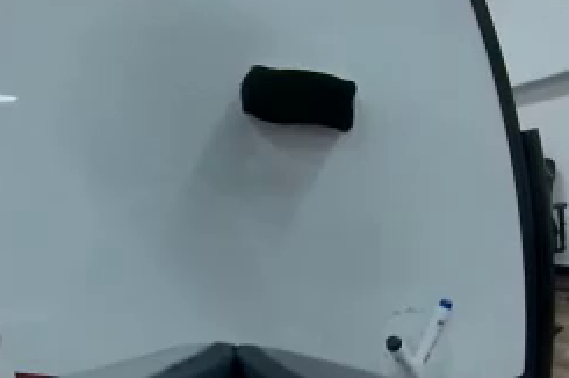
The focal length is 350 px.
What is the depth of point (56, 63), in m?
0.42
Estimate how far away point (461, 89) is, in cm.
36.4
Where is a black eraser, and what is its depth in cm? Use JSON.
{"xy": [298, 98], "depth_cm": 34.6}
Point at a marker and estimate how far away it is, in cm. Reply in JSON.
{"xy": [437, 325], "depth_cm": 36.3}
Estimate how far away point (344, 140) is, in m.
0.38
